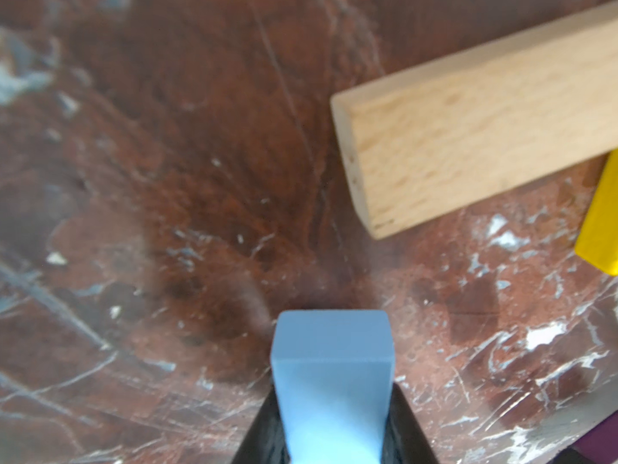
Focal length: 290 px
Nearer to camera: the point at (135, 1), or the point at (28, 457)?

The point at (135, 1).

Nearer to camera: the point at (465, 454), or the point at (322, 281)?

The point at (322, 281).

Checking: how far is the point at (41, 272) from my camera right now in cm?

About 6.4 cm.

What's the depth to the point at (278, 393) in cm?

About 7.3 cm.

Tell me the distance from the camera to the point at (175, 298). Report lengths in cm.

About 7.3 cm.

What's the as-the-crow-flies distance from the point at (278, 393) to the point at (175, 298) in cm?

About 3.4 cm.

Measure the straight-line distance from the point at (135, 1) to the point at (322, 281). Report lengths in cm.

About 6.2 cm.

